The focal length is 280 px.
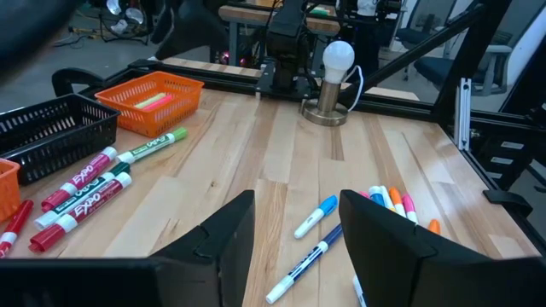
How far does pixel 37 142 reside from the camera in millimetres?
406

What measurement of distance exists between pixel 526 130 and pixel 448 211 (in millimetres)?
402

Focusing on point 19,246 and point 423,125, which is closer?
point 19,246

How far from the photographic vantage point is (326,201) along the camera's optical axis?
0.357 meters

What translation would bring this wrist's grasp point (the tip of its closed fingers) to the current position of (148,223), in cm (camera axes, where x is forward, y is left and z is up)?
(20.4, 15.4, -5.8)

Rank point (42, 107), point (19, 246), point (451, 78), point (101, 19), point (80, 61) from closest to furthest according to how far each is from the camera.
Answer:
point (19, 246), point (42, 107), point (451, 78), point (80, 61), point (101, 19)

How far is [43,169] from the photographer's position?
0.345 meters

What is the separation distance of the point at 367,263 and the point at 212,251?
49 mm

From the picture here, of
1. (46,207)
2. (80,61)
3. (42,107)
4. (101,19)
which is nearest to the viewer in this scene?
(46,207)

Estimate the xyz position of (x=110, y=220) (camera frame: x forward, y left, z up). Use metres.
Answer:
(0.311, 0.187, -0.073)

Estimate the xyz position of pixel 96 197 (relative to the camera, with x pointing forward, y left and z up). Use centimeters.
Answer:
(31.6, 20.5, -4.8)

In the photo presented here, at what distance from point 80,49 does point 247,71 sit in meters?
3.690

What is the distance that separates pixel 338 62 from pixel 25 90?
301.6cm

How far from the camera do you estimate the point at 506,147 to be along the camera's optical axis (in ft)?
2.045

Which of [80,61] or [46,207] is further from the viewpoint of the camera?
[80,61]

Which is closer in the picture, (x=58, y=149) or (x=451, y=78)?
(x=58, y=149)

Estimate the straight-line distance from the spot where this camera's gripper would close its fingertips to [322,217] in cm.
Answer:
24.3

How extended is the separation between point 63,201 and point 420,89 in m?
3.435

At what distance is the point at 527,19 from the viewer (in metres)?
1.984

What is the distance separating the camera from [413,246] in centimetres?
6.3

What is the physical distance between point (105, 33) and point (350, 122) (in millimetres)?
4323

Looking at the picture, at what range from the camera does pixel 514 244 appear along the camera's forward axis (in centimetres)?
34.4

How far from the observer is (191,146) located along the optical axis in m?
0.450

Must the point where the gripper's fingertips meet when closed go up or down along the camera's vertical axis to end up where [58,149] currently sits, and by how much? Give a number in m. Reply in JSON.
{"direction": "up", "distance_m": 0.027}

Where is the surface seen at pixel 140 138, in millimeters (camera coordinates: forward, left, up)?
(452, 221, 29)

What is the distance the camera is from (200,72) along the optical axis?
694mm

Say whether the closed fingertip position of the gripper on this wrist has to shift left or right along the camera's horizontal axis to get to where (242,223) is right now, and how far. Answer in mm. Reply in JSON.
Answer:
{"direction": "left", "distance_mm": 19}
